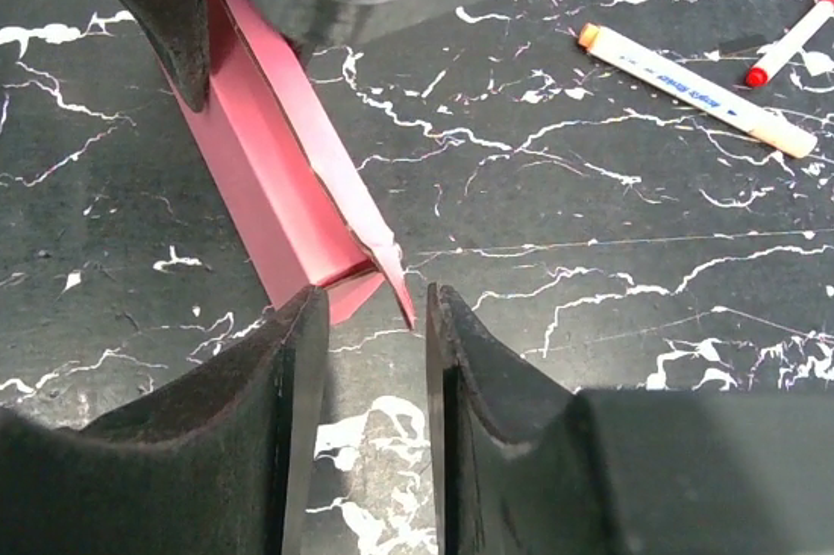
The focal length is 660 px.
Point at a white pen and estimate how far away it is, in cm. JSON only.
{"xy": [605, 43], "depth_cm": 29.6}
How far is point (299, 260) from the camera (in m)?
0.166
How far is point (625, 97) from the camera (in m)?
0.301
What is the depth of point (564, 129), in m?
0.289
